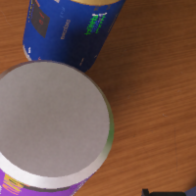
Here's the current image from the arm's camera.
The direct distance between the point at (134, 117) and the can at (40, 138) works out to 0.165 m.
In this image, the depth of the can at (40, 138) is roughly 0.182 m.
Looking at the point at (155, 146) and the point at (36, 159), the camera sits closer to the point at (36, 159).
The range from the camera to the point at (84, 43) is 0.283 m.
